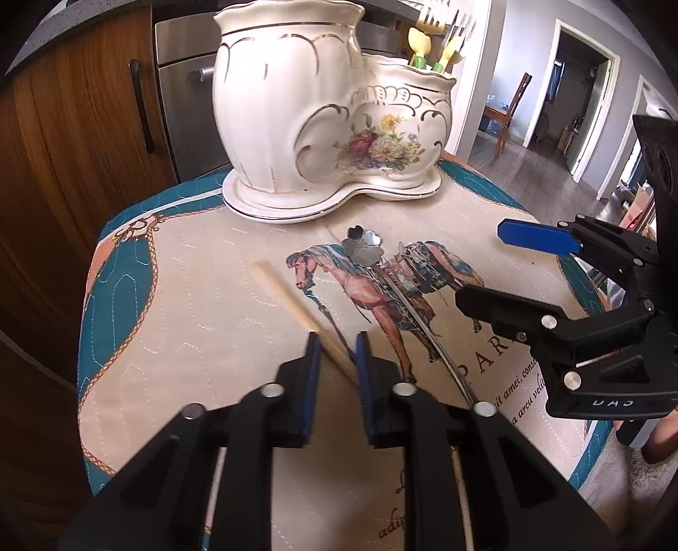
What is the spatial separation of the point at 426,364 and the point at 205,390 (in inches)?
4.46

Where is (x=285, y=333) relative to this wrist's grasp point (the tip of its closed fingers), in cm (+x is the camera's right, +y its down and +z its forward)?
(-2.6, -0.6, 0.2)

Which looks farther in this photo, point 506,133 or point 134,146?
point 506,133

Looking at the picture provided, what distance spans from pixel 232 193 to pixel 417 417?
0.570 feet

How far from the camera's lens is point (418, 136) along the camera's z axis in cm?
14.7

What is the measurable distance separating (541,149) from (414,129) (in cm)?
433.3

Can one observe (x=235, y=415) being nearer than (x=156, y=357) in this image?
Yes

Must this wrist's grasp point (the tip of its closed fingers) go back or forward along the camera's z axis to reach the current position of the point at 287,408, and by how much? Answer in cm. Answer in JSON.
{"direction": "back", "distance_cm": 5.9}

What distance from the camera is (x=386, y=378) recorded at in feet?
0.285

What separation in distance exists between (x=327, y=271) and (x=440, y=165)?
8.31 inches

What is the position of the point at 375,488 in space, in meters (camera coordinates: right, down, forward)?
(0.017, 0.092, 0.086)

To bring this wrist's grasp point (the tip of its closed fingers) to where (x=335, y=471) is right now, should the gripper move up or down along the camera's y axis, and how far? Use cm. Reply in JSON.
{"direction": "down", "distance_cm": 4.9}

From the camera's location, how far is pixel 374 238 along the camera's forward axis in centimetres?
17.2

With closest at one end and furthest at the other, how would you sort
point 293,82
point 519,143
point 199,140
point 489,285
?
point 293,82 → point 489,285 → point 199,140 → point 519,143

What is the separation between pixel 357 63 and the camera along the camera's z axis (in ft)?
0.352

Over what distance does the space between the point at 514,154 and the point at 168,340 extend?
306.3 centimetres

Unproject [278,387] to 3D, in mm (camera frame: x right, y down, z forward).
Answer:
(-19, 35, 78)

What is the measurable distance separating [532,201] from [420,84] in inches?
73.73

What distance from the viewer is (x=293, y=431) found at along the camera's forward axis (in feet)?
0.207

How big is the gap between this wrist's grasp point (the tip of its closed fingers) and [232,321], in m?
0.057

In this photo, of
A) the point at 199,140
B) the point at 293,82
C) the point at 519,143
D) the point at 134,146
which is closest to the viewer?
the point at 293,82

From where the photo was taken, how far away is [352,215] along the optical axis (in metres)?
0.196

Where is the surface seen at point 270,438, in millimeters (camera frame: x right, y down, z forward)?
(-18, 44, 61)

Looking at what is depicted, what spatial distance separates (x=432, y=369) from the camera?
0.408ft

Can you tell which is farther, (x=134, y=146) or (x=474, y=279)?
(x=134, y=146)

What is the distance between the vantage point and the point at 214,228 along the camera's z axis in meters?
0.175

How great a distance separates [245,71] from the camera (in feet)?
0.295
